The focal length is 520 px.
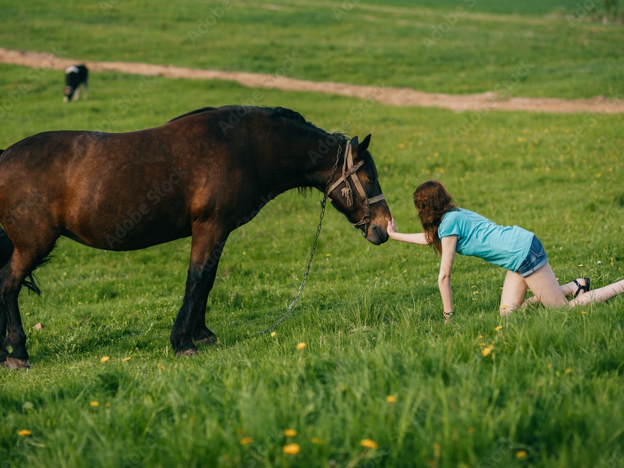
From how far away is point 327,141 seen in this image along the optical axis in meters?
6.24

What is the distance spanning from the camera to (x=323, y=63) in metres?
31.0

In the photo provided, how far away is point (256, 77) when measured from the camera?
92.3 ft

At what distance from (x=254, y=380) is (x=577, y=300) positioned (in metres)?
3.65

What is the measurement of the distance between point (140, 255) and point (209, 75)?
67.5 ft

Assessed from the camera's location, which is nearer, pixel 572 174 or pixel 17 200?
pixel 17 200

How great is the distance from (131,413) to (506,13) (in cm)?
6522

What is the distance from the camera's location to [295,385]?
3416 millimetres

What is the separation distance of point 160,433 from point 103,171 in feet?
11.0

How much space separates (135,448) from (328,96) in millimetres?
22858

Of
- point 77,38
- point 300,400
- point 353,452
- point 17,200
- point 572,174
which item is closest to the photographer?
point 353,452

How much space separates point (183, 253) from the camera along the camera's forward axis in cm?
1018

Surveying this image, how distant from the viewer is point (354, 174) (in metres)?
6.06

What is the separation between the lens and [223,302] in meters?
7.54

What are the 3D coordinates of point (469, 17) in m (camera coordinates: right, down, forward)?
(15.31, -21.06, 51.23)

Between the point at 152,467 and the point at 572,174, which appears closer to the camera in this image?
the point at 152,467

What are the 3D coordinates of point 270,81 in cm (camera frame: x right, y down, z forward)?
(-218, -797, 2741)

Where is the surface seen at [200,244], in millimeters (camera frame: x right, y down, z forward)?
(-1240, 118, 5810)

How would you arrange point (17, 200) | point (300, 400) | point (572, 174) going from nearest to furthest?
point (300, 400), point (17, 200), point (572, 174)

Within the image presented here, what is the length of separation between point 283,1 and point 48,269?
54423mm

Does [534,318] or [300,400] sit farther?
[534,318]

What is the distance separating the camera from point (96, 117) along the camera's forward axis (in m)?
18.3

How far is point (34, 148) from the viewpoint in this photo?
18.6 ft
